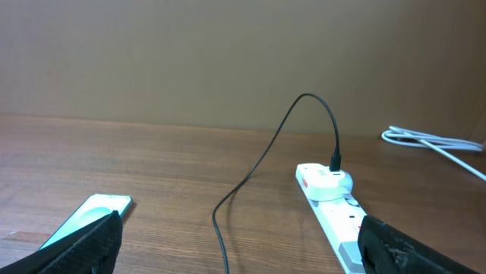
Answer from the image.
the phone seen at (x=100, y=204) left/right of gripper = left
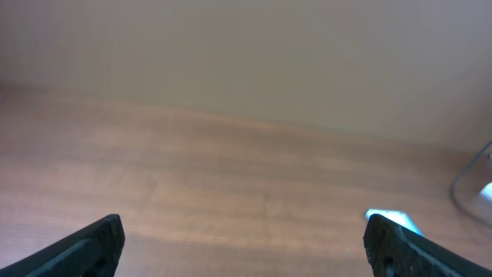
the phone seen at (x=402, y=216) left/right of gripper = right
